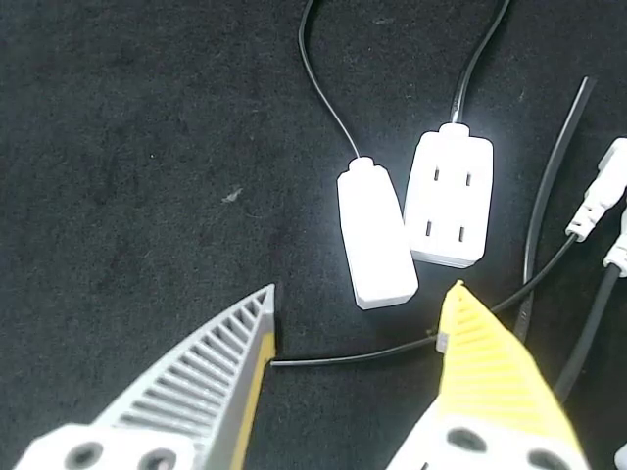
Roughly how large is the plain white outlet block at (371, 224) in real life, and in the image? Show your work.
Real size ≈ 5.4 cm
Opposite edges: (358, 158), (389, 305)
Size in the image = √((389 − 358)² + (305 − 158)²) = 150 px
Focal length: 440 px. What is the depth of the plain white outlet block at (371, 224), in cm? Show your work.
Depth = focal length × real size / size in the image = 440 × 5.4 / 150 = 15.8 cm
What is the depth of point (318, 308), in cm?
17.2
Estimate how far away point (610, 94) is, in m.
0.185
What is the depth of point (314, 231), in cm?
17.9
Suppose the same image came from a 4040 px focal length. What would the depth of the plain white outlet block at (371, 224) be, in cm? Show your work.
Depth = focal length × real size / size in the image = 4040 × 5.4 / 150 = 145.4 cm
